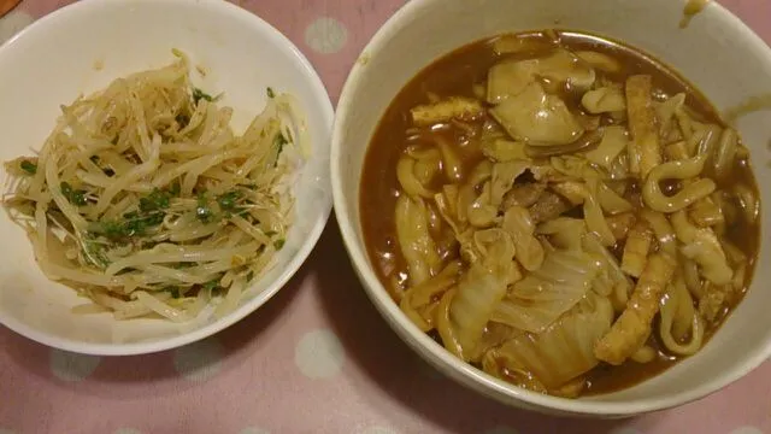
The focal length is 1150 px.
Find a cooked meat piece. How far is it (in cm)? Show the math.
Pixel: (523, 194)
Endpoints: (501, 204), (545, 186)
Span in pixels = sqrt((545 - 501)^2 + (204 - 186)^2) = 48 px
Real span: about 2.1 cm
Depth = focal length * real span / span in pixels = 1150 * 2.1 / 48 = 50.3 cm
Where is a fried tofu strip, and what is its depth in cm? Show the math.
Pixel: (637, 312)
Endpoints: (608, 362), (669, 256)
Span in pixels = sqrt((669 - 608)^2 + (362 - 256)^2) = 122 px
Real span: about 5.1 cm
Depth = focal length * real span / span in pixels = 1150 * 5.1 / 122 = 48.1 cm
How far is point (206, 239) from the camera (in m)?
0.56
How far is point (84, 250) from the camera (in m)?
0.55
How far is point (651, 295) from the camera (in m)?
0.48
